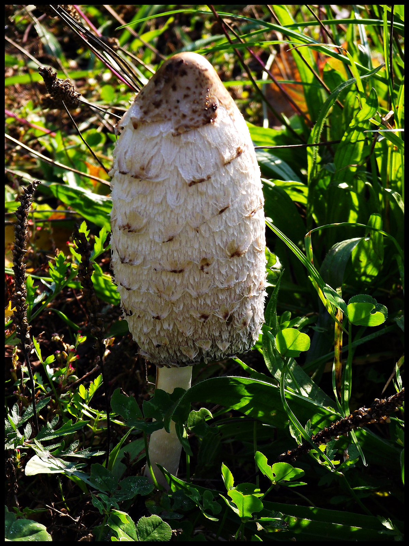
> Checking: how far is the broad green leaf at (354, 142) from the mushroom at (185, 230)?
14.9 cm.
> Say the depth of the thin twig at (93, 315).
28.1 cm.
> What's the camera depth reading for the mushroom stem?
31.9 cm.
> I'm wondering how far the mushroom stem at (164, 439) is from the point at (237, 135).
14.4 cm.
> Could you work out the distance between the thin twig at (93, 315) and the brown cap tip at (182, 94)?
9.4 cm.
